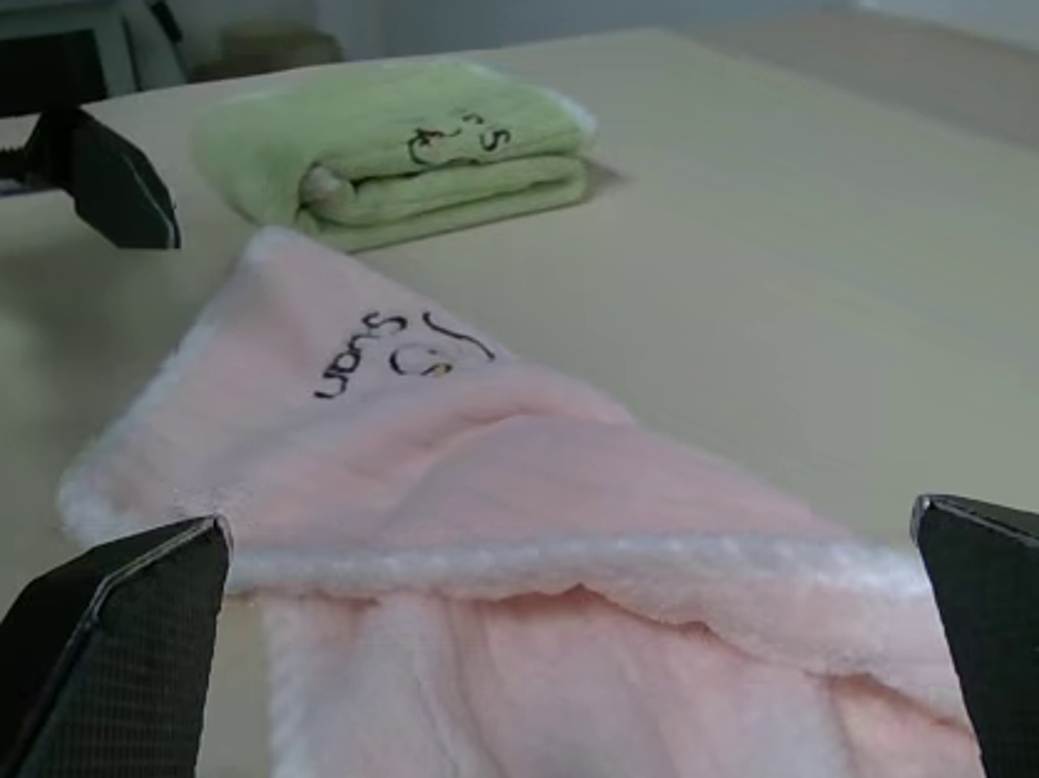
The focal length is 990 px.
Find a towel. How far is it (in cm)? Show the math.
Pixel: (369, 152)
Edge pixels: (215, 185), (583, 111)
Apparent size = sqrt((583 - 215)^2 + (185 - 111)^2) = 375 px
Physical size: about 16.8 cm
Depth = focal length * physical size / apparent size = 990 * 16.8 / 375 = 44.4 cm
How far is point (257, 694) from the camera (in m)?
0.216
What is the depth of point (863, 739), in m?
0.195
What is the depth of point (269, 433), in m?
0.278
